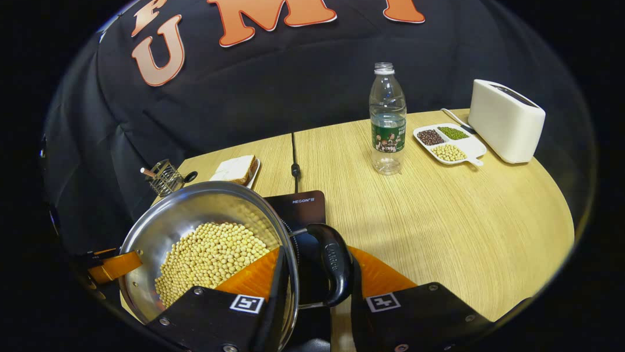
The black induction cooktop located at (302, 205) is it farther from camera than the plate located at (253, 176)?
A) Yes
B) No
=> B
